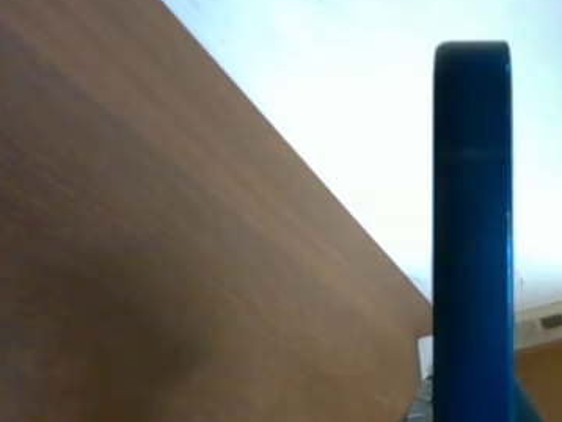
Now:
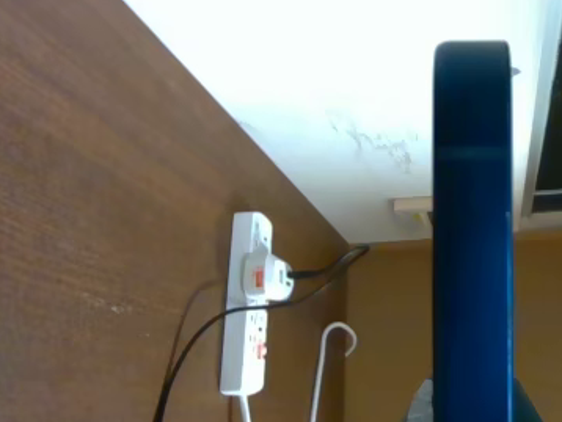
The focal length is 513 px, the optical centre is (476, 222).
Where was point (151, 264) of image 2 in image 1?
[391, 373]
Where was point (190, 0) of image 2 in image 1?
[395, 215]
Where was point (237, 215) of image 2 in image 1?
[421, 340]
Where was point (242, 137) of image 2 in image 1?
[414, 287]
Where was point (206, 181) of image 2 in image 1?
[404, 319]
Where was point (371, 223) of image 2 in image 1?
hidden
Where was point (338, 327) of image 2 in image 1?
out of view
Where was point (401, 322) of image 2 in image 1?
hidden
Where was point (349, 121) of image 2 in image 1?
hidden
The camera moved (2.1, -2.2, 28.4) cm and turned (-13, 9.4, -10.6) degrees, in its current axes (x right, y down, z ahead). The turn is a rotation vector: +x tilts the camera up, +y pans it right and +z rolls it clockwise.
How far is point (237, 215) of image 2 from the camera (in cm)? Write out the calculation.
Match in image 1: (421, 340)
Lens distortion: small
Corrected for the turn = (421, 340) rotated by (13, -9.4, 10.6) degrees = (326, 204)
Disparity in x = 326 - 237 = 89 px
Pixels from centre = 326 - 476 = -150 px
Depth = (focal length * move right - pixels from centre * move ahead) / disparity = (513 * 2.1 - (-150) * 28.4) / 89 = (1077.3 - (-4260)) / 89 = 5337.3 / 89 = 60.0 cm
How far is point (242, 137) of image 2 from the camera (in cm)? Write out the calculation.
Match in image 1: (414, 287)
Lens distortion: small
Corrected for the turn = (414, 287) rotated by (13, -9.4, 10.6) degrees = (326, 150)
Disparity in x = 326 - 242 = 84 px
Pixels from centre = 326 - 476 = -150 px
Depth = (focal length * move right - pixels from centre * move ahead) / disparity = (513 * 2.1 - (-150) * 28.4) / 84 = (1077.3 - (-4260)) / 84 = 5337.3 / 84 = 63.5 cm
